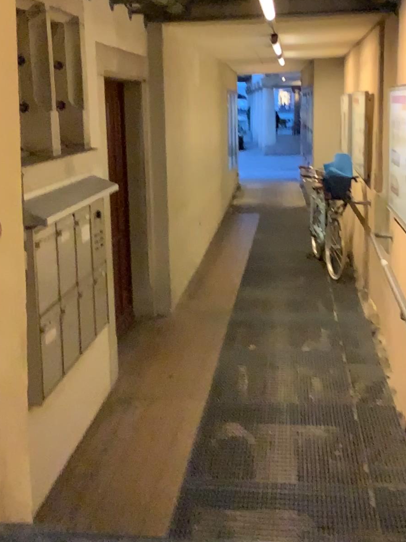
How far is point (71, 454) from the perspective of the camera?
13.3 feet

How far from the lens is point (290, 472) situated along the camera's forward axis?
389 centimetres

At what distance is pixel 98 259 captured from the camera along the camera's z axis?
447 cm

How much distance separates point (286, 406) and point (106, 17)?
9.00 ft

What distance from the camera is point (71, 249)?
380cm

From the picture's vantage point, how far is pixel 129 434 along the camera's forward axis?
4289mm

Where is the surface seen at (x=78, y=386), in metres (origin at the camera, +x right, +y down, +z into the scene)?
(-0.71, 0.65, 4.18)

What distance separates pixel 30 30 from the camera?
3795 mm

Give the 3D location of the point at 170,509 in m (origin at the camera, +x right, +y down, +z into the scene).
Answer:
(-0.15, 1.13, 3.54)

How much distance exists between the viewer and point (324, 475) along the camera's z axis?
12.6ft

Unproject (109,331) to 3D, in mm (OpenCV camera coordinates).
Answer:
(-626, 401, 4879)

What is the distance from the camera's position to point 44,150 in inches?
147

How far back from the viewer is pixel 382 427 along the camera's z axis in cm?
433
